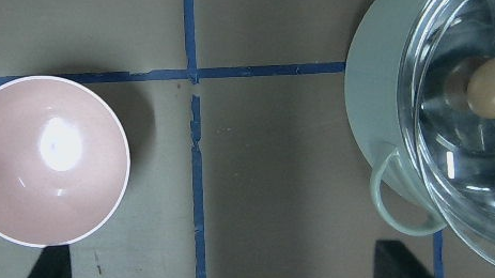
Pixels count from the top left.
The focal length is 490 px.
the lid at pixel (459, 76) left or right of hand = right
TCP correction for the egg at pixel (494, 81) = right 23.2 cm / up 3.0 cm
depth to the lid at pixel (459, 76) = 42.7 cm
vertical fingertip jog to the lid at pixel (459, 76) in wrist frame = up 3.0 cm
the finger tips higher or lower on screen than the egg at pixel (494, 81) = lower
